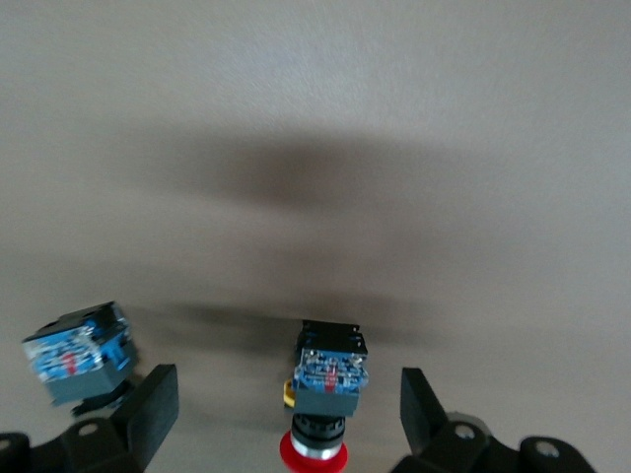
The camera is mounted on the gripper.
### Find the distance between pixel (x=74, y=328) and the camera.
Its depth is about 18.4 cm.

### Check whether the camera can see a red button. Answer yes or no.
Yes.

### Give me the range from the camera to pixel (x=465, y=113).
Estimated at 17.9 cm.

